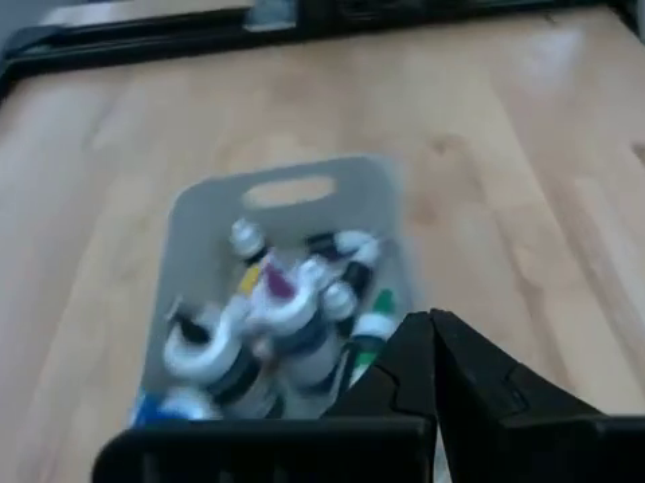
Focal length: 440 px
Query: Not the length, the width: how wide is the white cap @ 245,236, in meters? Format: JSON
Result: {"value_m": 0.021}
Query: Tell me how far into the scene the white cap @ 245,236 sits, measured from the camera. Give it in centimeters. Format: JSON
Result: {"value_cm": 28.9}
